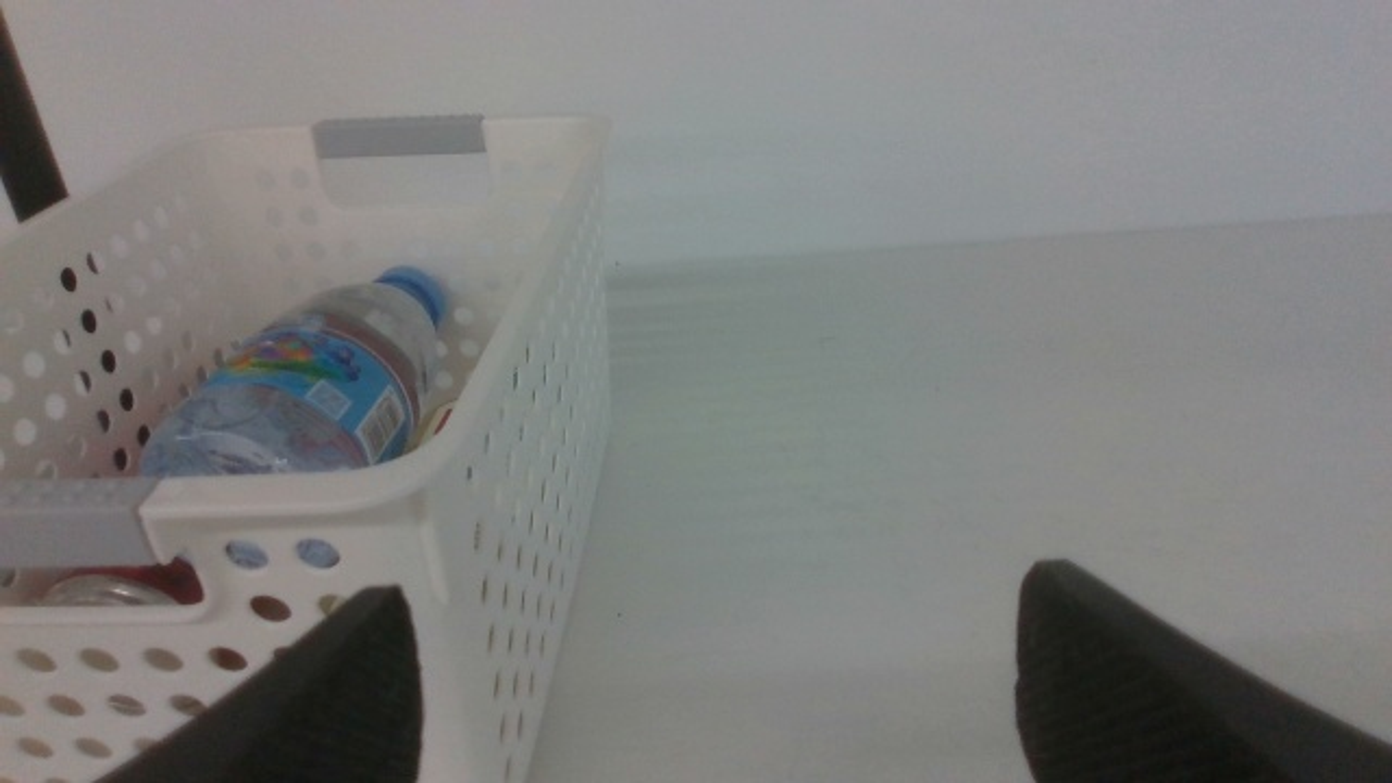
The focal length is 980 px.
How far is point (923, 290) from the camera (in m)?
0.59
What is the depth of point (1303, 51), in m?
0.59
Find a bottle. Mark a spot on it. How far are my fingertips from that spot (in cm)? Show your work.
Where the fingertips would meet: pixel (739, 632), depth ~ 11.9 cm
Bottle: pixel (307, 405), depth ~ 31.5 cm
Ahead = object depth - fingertip depth = 31.5 - 11.9 = 19.6 cm
Right of the fingertips ~ -13.1 cm
Down from the fingertips ~ -2.5 cm
Total distance = sqrt(ahead**2 + right**2 + down**2) = sqrt(19.6**2 + (-13.1)**2 + (-2.5)**2) = 23.7 cm
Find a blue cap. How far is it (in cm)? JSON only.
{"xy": [407, 279], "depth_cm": 43.9}
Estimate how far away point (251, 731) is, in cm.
8.1
